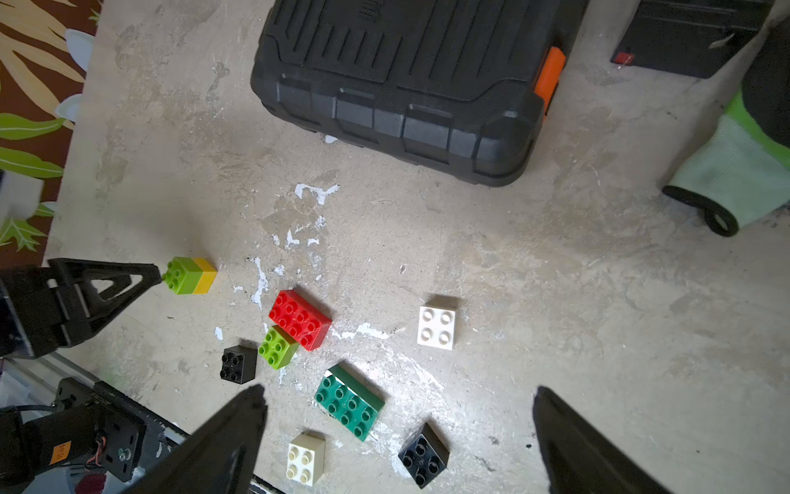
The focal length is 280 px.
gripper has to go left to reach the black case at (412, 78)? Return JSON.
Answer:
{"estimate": false}
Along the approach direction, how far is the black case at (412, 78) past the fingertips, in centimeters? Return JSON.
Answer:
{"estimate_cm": 18}
